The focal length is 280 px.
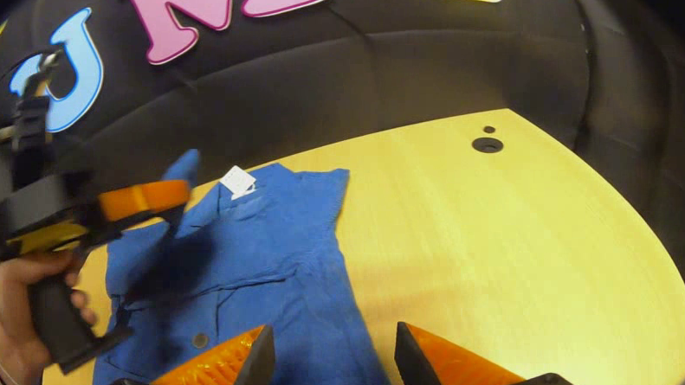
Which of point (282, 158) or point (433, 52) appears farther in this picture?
point (282, 158)

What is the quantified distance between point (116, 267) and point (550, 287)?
2.250ft

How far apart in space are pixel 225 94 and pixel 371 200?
1.170 ft

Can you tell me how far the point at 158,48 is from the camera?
1.210 ft

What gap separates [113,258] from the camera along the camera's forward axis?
409 mm

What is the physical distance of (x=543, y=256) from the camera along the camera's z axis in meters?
0.245

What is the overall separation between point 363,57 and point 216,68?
0.267m

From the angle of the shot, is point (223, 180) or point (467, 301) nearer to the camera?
point (467, 301)

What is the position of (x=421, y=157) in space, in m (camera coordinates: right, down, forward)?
(0.134, -0.069, 0.456)

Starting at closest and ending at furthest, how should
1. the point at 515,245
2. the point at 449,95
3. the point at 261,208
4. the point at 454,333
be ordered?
the point at 454,333 < the point at 515,245 < the point at 261,208 < the point at 449,95

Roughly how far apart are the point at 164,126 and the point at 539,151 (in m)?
0.731

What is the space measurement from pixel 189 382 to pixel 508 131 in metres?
0.598

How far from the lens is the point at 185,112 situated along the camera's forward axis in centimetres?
47.9

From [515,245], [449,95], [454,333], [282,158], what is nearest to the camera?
[454,333]

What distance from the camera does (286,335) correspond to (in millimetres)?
240

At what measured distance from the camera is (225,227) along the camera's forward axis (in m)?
0.421

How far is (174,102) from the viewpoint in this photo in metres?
0.459

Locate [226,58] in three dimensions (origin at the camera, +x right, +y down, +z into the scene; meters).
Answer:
(-0.201, -0.285, 0.418)

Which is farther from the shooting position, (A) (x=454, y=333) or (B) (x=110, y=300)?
(B) (x=110, y=300)

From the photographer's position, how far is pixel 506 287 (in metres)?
0.232

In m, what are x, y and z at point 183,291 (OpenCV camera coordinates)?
(-0.227, 0.154, 0.324)

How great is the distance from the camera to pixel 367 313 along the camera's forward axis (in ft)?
0.825

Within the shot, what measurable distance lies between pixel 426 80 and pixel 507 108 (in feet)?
0.758
